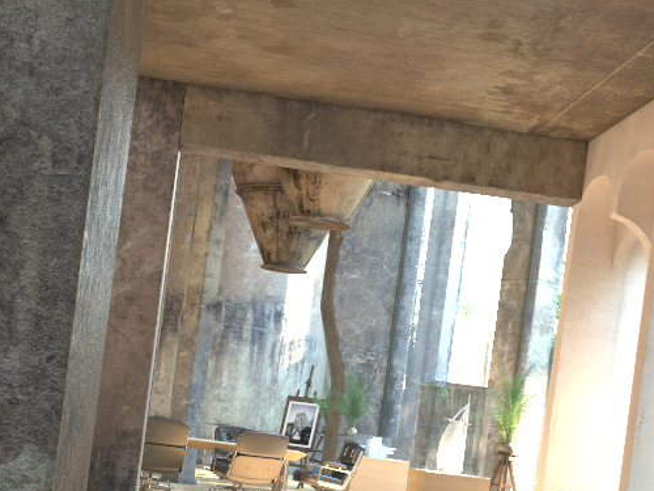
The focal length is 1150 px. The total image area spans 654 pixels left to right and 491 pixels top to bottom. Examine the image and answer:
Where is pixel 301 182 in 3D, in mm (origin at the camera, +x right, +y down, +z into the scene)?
(-331, -773, 14937)

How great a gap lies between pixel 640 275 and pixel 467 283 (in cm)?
1205

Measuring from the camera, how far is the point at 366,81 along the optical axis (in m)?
9.84

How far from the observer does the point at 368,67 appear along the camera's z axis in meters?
9.47

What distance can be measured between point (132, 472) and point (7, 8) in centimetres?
781

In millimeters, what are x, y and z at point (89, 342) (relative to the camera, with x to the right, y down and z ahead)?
(-618, 248, 2967)

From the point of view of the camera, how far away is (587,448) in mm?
10505

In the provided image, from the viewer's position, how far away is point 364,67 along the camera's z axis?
949cm

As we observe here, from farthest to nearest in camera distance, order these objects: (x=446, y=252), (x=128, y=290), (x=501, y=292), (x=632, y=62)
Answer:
(x=446, y=252) → (x=501, y=292) → (x=128, y=290) → (x=632, y=62)

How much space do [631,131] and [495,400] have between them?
165 ft

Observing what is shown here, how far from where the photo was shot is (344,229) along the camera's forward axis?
1551 cm

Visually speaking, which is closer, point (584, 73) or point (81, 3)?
point (81, 3)

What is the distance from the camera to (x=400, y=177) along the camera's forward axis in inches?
420

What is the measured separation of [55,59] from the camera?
8.33ft

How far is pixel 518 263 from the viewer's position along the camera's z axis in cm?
1508

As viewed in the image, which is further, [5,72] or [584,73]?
[584,73]

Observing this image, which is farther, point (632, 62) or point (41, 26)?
point (632, 62)

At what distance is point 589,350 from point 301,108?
3.40 meters

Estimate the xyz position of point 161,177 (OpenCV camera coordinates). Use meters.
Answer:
(-1.46, -0.59, 10.29)

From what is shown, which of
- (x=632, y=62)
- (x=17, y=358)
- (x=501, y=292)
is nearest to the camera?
(x=17, y=358)

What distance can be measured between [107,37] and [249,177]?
16967mm

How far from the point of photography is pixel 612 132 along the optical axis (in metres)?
10.3

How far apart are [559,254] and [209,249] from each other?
11494mm
